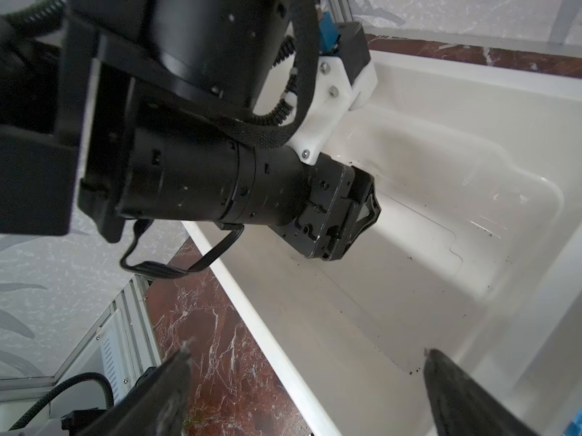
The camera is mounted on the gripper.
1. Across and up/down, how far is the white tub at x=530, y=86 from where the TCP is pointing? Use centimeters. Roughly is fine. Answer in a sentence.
You'd go 14 cm right and 9 cm up.
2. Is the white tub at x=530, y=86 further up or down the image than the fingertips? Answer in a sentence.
In the image, the white tub at x=530, y=86 appears further up.
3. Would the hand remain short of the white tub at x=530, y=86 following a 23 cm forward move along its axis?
No
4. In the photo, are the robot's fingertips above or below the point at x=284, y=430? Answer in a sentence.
The robot's fingertips appear above the point at x=284, y=430 in the photo.
